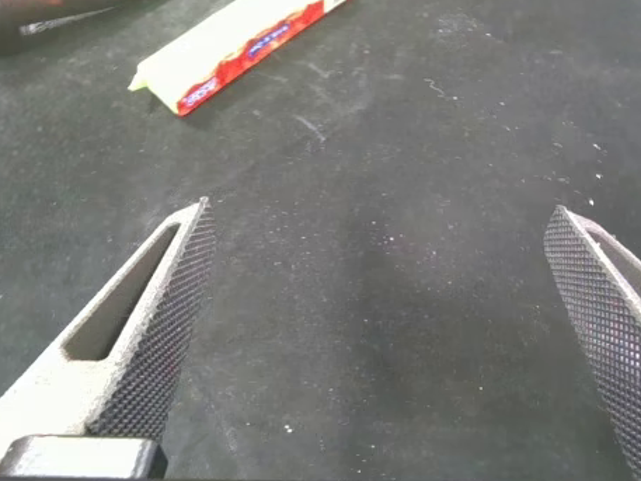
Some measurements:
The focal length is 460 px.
For this image, determine the depth of the packet at (251, 44). Reply in plain English.
24.4 cm, roughly.
What's the camera's distance to pixel (338, 63)? Reply in plain English.
Around 25.2 cm.
Between pixel (572, 153) and pixel (372, 431), which is nearer the lens? Reply in plain English.
Looks like pixel (372, 431).
the camera and pixel (558, 49) less than 20 cm apart?
No
At what distance from the camera does pixel (627, 125) appear? Reply in plain English.
It's about 23.0 cm away.
Check: pixel (500, 62) nearer than 13 cm to camera?
No
